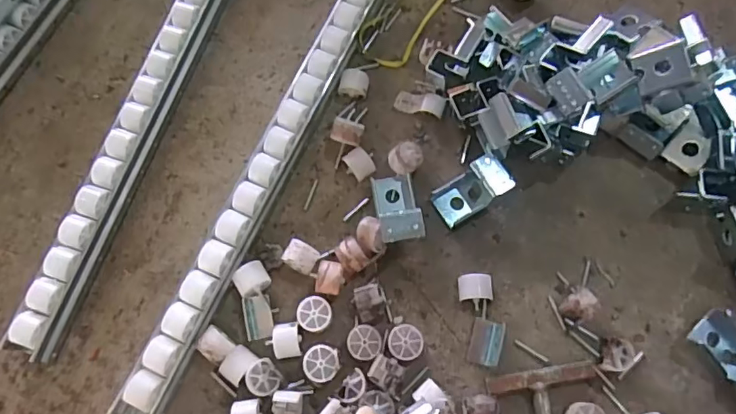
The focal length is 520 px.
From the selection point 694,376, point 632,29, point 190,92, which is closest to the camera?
point 694,376

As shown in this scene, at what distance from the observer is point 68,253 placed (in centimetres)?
54.9

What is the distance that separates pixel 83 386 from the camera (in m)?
0.546

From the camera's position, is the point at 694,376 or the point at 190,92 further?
the point at 190,92

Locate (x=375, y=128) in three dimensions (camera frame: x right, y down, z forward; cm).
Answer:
(0.9, -9.3, 62.0)

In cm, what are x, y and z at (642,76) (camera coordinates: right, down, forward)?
(27.7, -13.1, 52.7)

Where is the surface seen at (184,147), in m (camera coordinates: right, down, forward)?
(-0.219, -0.071, 0.626)

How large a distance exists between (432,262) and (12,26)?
23.07 inches

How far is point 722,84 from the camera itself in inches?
23.00

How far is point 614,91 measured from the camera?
1.828ft

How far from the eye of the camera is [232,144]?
0.625 metres

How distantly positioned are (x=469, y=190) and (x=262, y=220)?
0.233m

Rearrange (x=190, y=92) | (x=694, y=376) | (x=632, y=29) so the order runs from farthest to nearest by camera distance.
1. (x=190, y=92)
2. (x=632, y=29)
3. (x=694, y=376)

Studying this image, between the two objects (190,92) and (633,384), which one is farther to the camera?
(190,92)

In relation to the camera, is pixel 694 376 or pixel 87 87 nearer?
pixel 694 376

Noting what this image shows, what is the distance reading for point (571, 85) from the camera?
21.08 inches

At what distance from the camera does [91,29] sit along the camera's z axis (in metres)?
0.681

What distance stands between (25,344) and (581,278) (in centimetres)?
57.4

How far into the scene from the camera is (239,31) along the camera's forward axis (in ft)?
2.202

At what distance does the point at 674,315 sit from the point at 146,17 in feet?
2.362

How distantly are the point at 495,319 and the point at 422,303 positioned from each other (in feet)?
0.254

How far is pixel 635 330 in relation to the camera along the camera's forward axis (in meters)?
0.533

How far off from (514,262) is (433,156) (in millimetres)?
150
